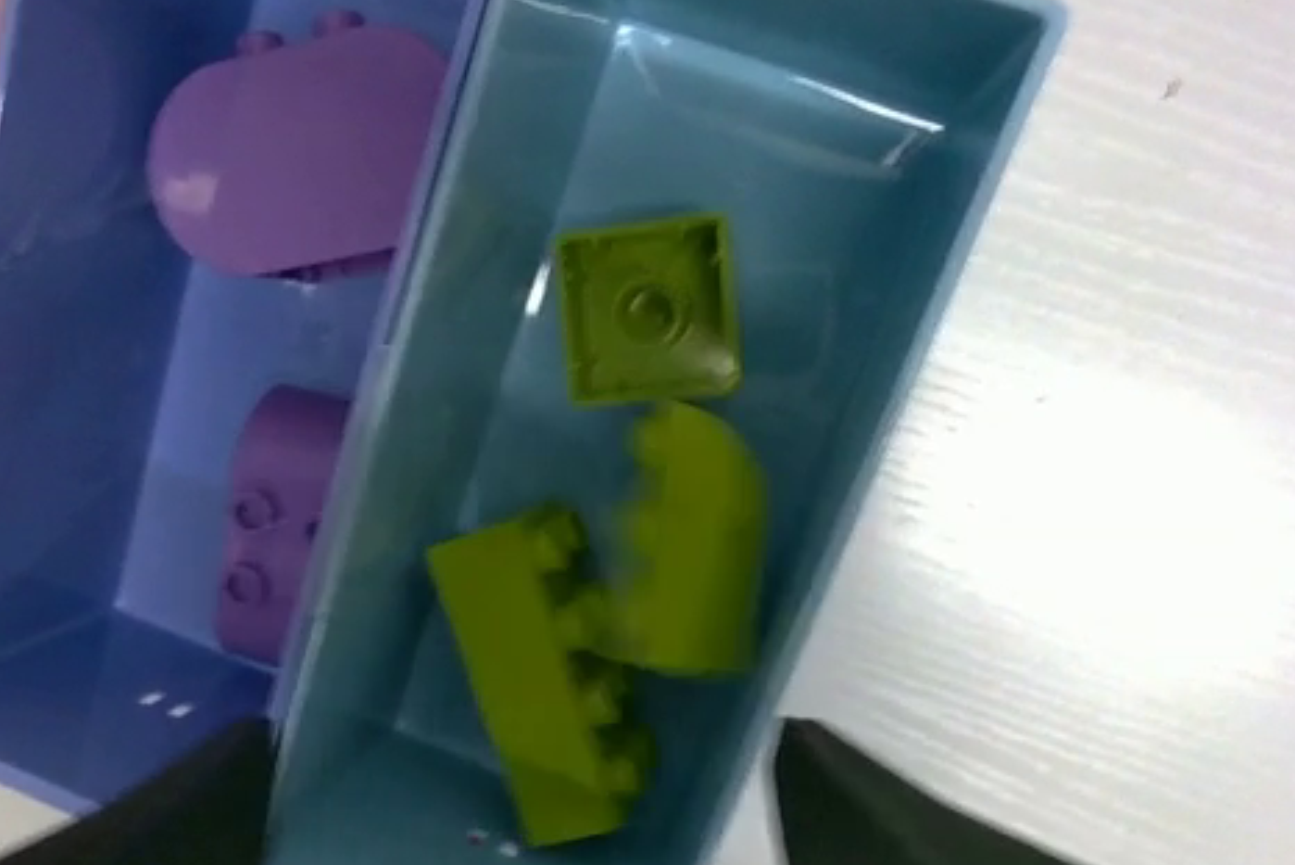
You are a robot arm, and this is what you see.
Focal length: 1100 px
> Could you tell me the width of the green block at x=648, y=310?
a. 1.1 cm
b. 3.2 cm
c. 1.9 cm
b
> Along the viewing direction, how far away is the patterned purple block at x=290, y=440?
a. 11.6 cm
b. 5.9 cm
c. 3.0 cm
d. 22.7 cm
d
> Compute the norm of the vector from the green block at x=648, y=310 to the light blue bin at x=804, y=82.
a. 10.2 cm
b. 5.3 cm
b
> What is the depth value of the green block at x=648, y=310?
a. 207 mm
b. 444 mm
a
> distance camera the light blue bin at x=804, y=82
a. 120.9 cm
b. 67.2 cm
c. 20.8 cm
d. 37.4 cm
c
